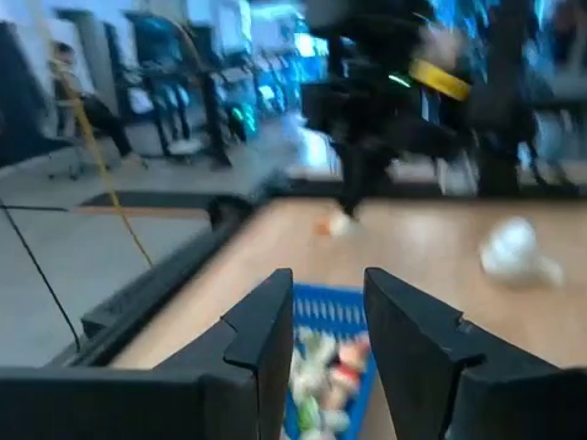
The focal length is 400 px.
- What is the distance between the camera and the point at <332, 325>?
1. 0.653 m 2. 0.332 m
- 2.
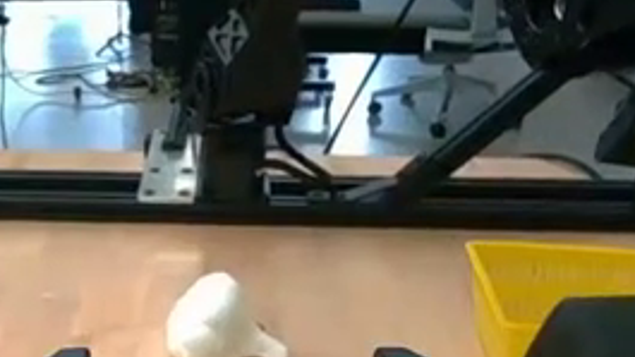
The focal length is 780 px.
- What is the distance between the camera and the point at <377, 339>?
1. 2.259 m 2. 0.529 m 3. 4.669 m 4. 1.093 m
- 2.
